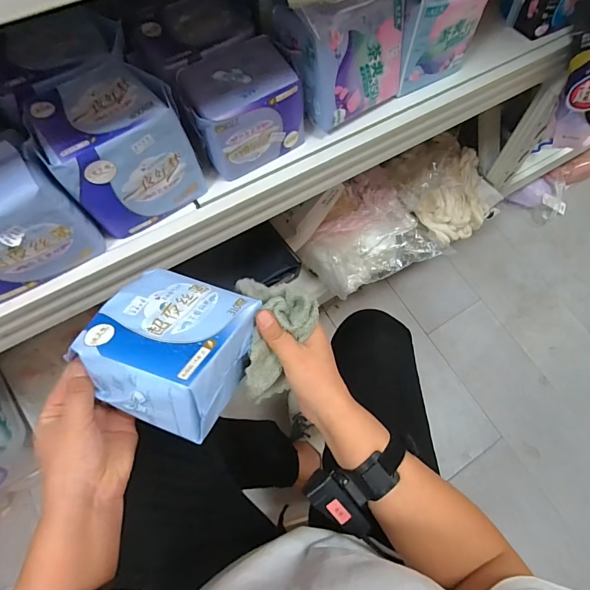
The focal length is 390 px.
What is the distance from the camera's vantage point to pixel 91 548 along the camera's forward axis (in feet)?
1.048

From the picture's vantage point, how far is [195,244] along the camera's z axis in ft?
1.710

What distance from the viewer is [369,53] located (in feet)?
1.441

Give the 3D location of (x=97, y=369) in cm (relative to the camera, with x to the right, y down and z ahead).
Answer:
(-15.7, 6.2, 33.5)

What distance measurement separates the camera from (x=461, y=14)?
43.4 centimetres

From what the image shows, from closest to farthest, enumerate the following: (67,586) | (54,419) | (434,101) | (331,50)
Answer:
(67,586) → (54,419) → (331,50) → (434,101)

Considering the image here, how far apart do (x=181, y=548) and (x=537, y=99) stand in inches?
36.20

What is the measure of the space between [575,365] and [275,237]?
2.830 feet

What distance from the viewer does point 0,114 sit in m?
0.386

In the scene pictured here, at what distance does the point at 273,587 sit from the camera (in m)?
0.307

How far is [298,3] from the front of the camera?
1.319ft

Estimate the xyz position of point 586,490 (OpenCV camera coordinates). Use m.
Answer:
(0.702, 0.470, 0.835)

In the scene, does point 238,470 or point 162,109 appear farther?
point 238,470

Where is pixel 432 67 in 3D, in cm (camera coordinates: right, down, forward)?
(18.3, -29.8, 49.4)

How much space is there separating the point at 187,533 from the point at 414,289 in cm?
76.6

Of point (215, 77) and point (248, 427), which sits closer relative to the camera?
point (215, 77)

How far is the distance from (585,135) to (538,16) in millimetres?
213

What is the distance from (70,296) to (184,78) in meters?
0.273

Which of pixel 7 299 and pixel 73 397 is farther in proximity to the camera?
pixel 7 299

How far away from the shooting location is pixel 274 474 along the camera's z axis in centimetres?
70.7

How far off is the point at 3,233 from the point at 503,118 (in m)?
0.907

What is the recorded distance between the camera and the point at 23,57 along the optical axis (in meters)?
0.401

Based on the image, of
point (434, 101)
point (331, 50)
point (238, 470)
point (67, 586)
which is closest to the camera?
point (67, 586)
